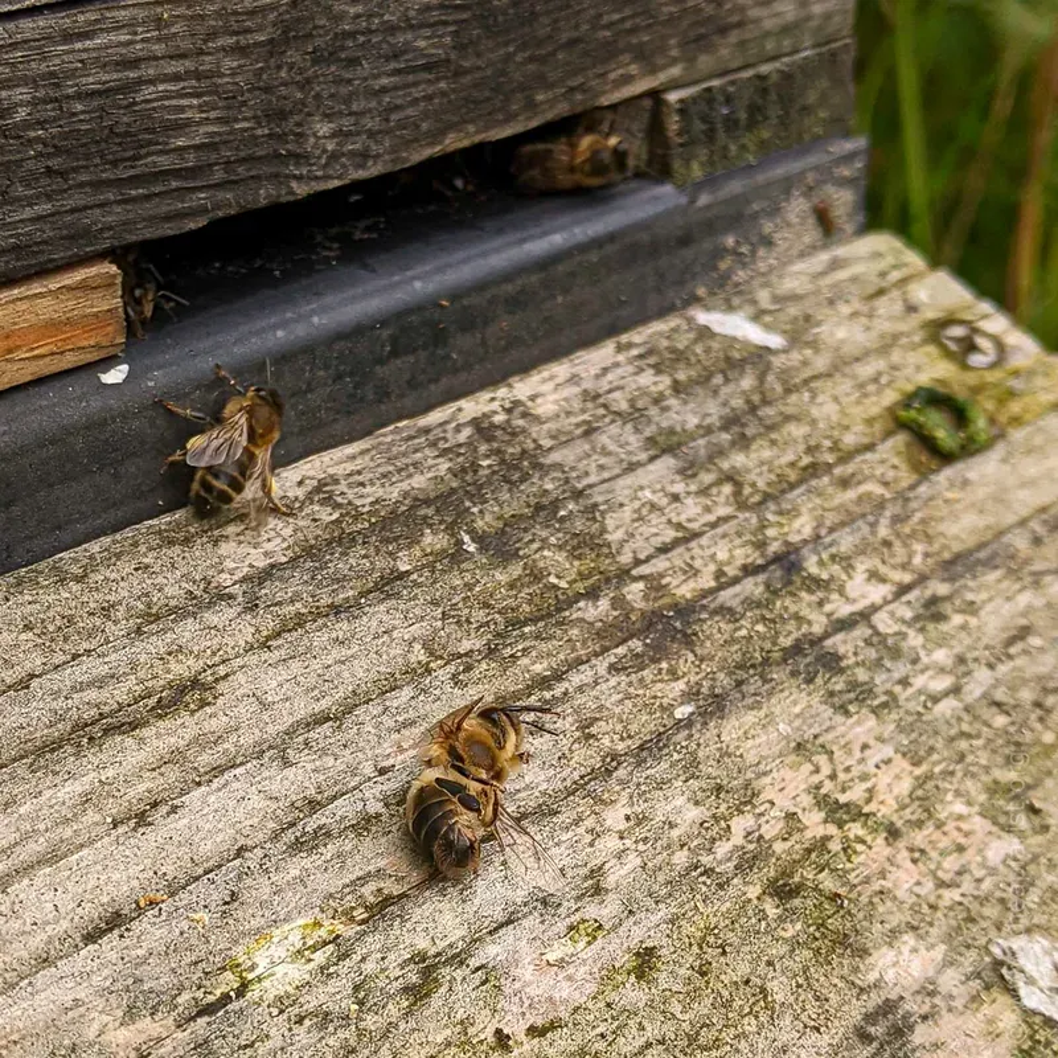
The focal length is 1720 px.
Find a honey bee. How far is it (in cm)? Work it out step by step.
Position in the image: (476, 794)
Endpoints: (470, 705), (476, 870)
Span in the image = √((476 − 470)² + (870 − 705)²) = 165 px
True span ≈ 1.2 cm
Depth = focal length × true span ÷ span in the image = 1720 × 1.2 ÷ 165 = 12.5 cm
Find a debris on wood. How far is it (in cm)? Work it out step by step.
Position in the image: (738, 328)
Endpoints: (691, 314), (788, 344)
Span in the image = √((788 − 691)² + (344 − 314)²) = 102 px
True span ≈ 1.0 cm
Depth = focal length × true span ÷ span in the image = 1720 × 1.0 ÷ 102 = 16.9 cm
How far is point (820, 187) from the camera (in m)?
0.187
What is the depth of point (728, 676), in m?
0.142
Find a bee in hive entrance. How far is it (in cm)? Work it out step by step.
Position in the image: (574, 158)
Endpoints: (513, 175), (626, 144)
Span in the image = √((626 − 513)² + (175 − 144)²) = 117 px
True span ≈ 1.1 cm
Depth = focal length × true span ÷ span in the image = 1720 × 1.1 ÷ 117 = 16.2 cm
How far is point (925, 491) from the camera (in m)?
0.163
